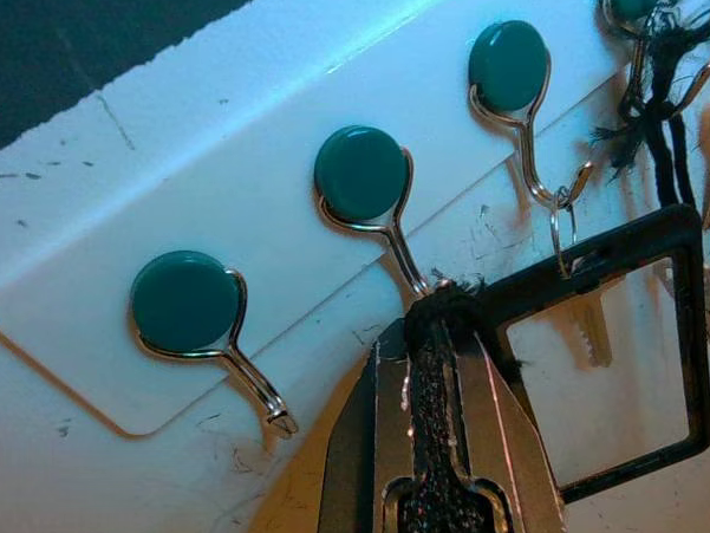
The picture puts the spot at pixel (229, 271) at a depth of 9.8 centimetres.
As for the spot at pixel (181, 255) and the spot at pixel (555, 410), the farther away is the spot at pixel (555, 410).
The spot at pixel (548, 115) lies at a distance from the spot at pixel (229, 271) of about 8.7 centimetres.
A string stretched from the spot at pixel (52, 489) to the spot at pixel (555, 410) would measure 14.1 centimetres.
